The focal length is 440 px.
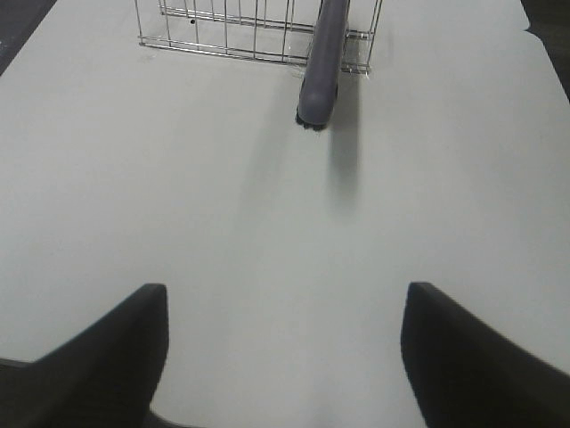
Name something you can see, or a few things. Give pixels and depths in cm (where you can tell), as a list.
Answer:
- wire rack (223,27)
- brush (321,62): 36.0 cm

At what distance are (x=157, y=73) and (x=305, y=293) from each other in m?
0.335

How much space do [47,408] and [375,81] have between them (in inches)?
21.78

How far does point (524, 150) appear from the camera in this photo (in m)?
0.505

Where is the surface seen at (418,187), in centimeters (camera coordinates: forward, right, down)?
(45.9, 13.7, -1.1)

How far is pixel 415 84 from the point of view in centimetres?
56.8

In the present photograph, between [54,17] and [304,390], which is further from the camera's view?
[54,17]

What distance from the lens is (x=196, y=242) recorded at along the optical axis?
0.399 metres

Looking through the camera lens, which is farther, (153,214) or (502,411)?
(153,214)

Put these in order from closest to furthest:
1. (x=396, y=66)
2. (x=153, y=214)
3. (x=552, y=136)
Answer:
(x=153, y=214)
(x=552, y=136)
(x=396, y=66)

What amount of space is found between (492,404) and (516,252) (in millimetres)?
385

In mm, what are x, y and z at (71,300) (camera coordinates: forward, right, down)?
(358, -170, 81)

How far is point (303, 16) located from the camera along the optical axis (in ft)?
2.121

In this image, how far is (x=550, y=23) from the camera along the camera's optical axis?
683 mm

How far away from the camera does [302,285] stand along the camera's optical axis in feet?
1.247

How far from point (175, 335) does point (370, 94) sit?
14.36 inches

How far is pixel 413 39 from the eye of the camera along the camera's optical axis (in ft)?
2.069

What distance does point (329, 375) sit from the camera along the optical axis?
33.6 centimetres
